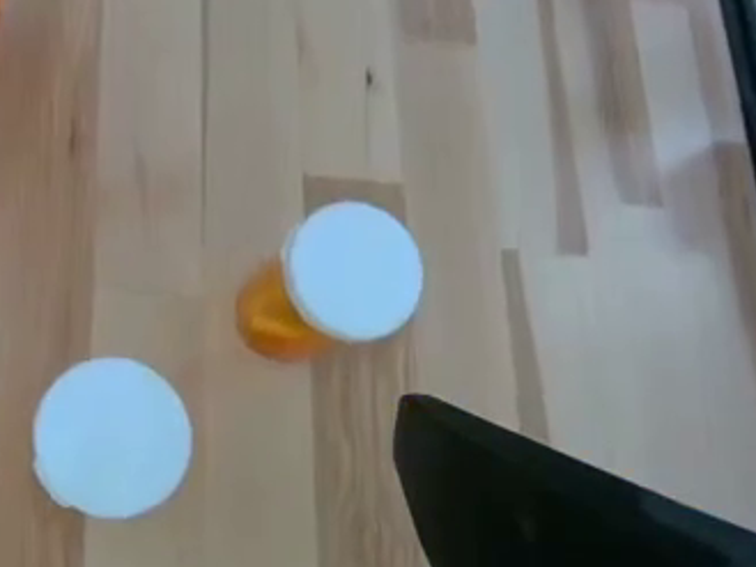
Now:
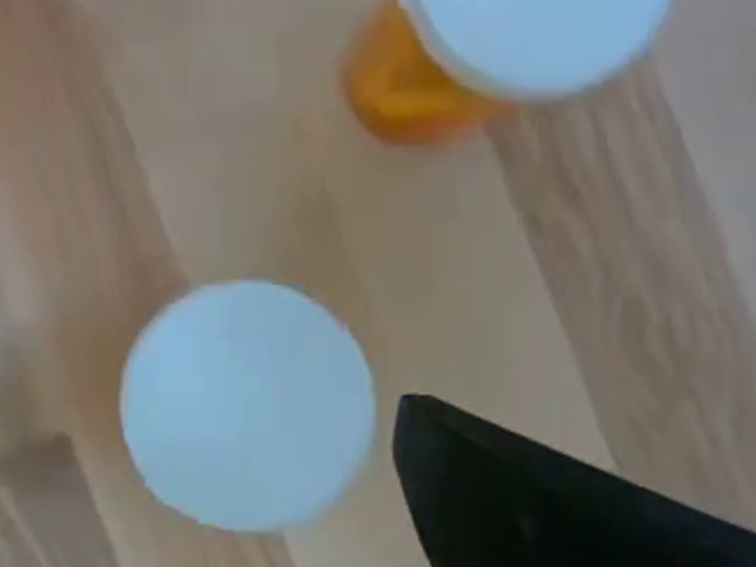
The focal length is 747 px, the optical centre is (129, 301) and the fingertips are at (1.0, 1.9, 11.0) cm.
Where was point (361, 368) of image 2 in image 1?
[189, 444]
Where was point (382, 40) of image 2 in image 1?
[264, 280]
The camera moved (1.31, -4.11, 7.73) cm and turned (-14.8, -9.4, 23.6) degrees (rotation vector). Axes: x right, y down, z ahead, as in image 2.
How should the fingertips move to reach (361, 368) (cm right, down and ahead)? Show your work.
Match in image 1: (189, 444)
Lens distortion: small
With the camera's turn undone = (189, 444) rotated by (14.8, 9.4, -23.6) degrees = (325, 193)
Parallax in y = 193 - 368 = -175 px
Pixels from centre = 193 - 301 = -108 px
Depth = (focal length * move down - pixels from centre * move ahead) / parallax = (747 * (-4.11) - (-108) * 7.73) / (-175) = (-3070.17 - (-834.84)) / (-175) = -2235.33 / (-175) = 12.8 cm
Right of the camera = (x - centre x) * depth / focal length = (361 - 129) * 12.8 / 747 = 4.0 cm
Down from the camera = (y - centre y) * depth / focal length = (368 - 301) * 12.8 / 747 = 1.1 cm
From the fingertips = (right, down, depth) - fingertips = (4.0, 1.1, 12.8) - (1.0, 1.9, 11.0) = (3.0, -0.8, 1.8) cm
Would closing now pinch that exact spot? no
